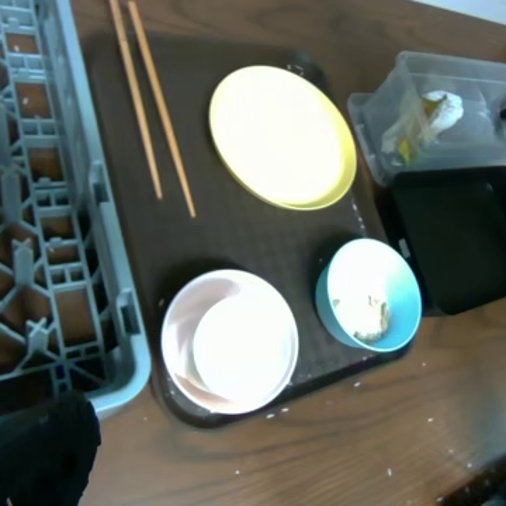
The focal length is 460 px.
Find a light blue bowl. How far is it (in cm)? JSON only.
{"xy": [367, 264], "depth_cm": 51.1}
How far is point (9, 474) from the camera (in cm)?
7.3
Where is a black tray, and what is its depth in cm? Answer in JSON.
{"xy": [264, 239], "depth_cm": 48.0}
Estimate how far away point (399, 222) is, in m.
0.551
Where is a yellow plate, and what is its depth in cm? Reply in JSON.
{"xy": [283, 139], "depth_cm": 53.2}
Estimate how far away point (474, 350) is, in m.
0.587
